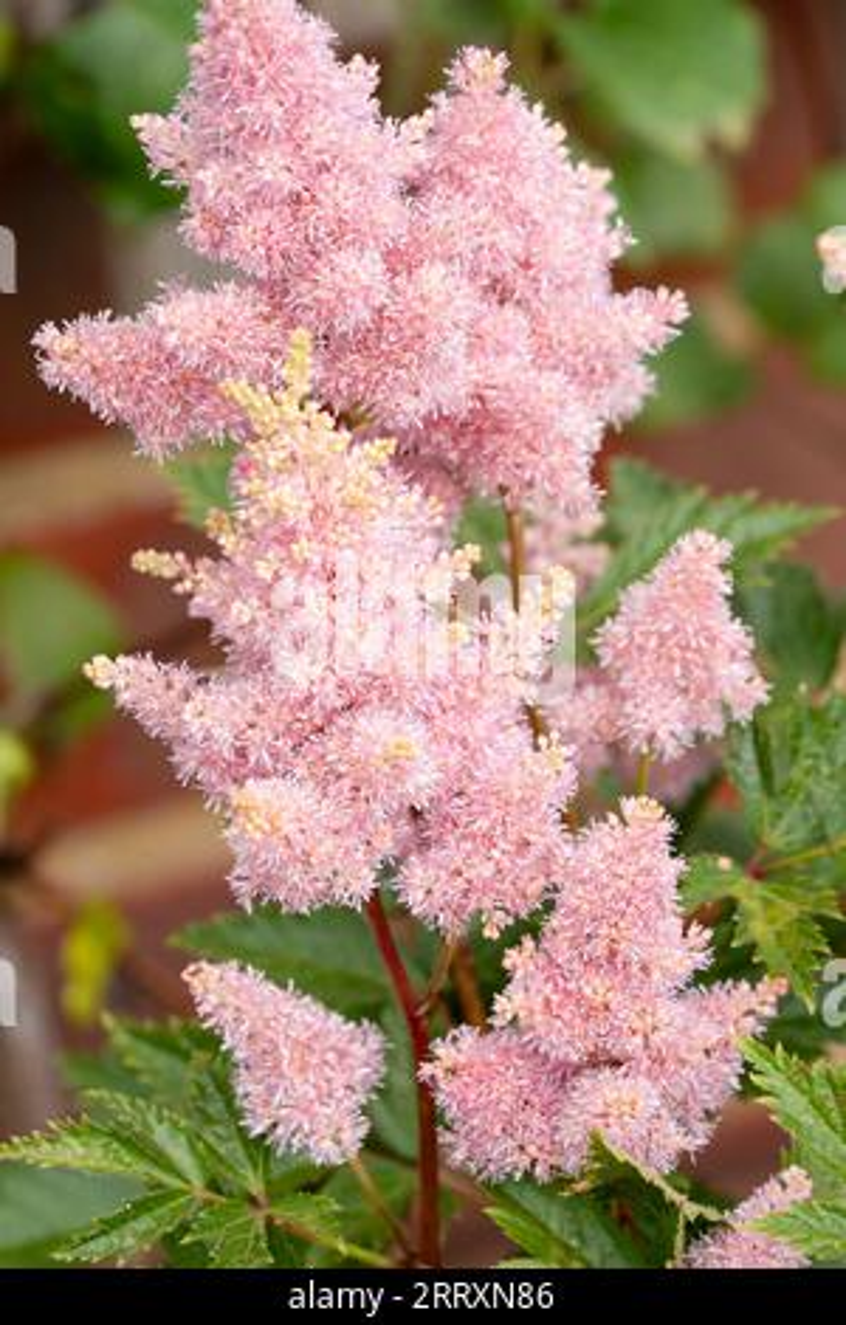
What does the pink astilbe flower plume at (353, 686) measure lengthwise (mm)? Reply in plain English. Around 105 mm long.
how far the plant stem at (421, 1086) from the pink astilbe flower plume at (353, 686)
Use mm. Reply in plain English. They're about 92 mm apart.
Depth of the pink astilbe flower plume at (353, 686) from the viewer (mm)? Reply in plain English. Somewhere near 614 mm.
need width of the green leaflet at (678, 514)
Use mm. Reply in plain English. I'd estimate 27 mm.
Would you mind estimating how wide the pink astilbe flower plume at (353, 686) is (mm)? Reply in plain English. 73 mm or so.
